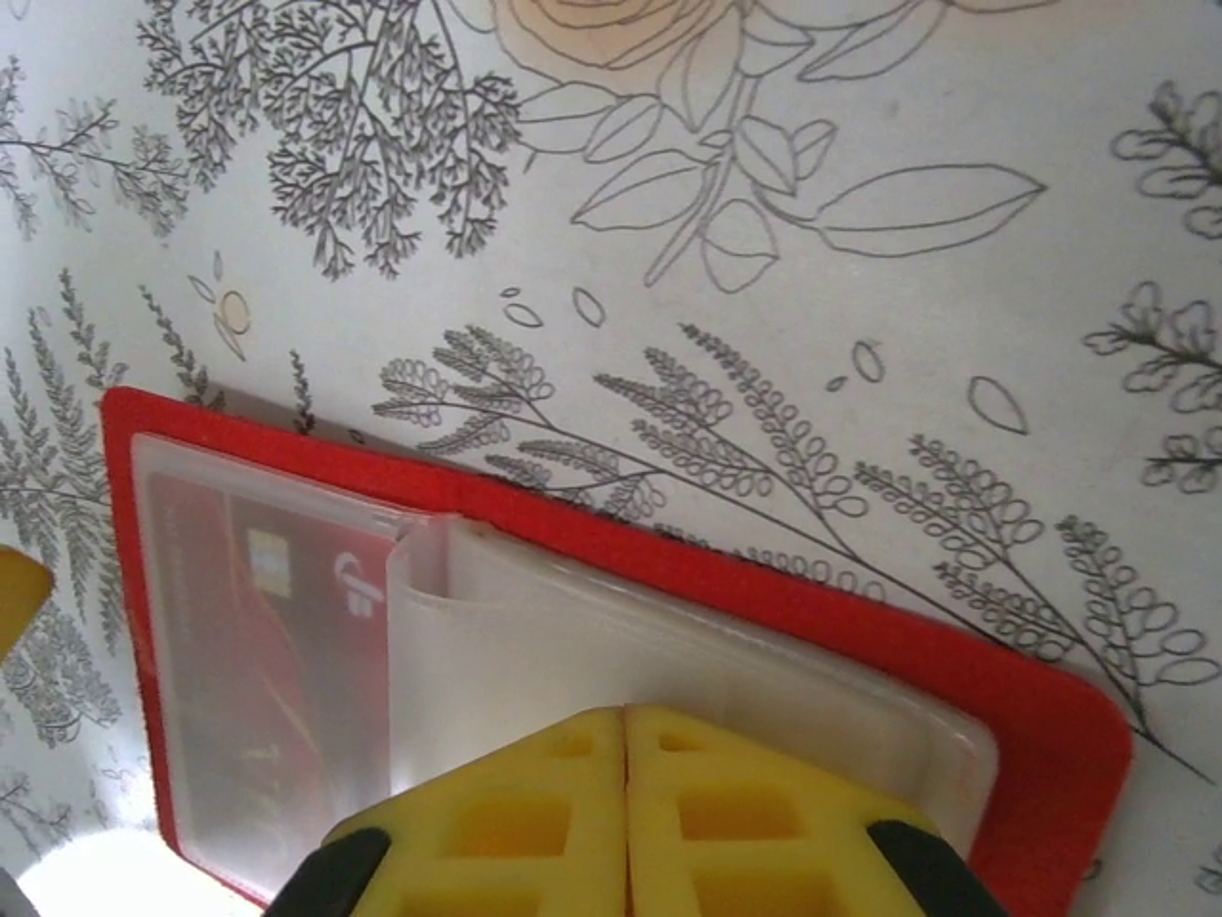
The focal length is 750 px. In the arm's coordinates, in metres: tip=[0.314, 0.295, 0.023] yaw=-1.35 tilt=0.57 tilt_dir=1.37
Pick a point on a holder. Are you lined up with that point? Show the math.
Holder: at (1041, 776)
Going straight down, the gripper lands at: (662, 704)
Gap right in the image ~ 0.044 m
Gap up in the image ~ 0.005 m (as if seen from straight overhead; perspective puts the point's pixel below the landing spot)
Image right, in the arm's axes = (cos(yaw), sin(yaw)) = (cos(-1.35), sin(-1.35)) = (0.219, -0.976)
Image up, in the arm's axes = (-sin(yaw), cos(yaw)) = (0.976, 0.219)
Move = gap right * image right + gap up * image up = 0.044 * (0.219, -0.976) + 0.005 * (0.976, 0.219) = (0.015, -0.042) m
New position = tip + move = (0.314, 0.295) + (0.015, -0.042) = (0.329, 0.253) m
Distance to move = sqrt(0.015**2 + (-0.042)**2) = 0.045 m
Lined up (within 0.02 m)? 0.045 >= 0.02, so no
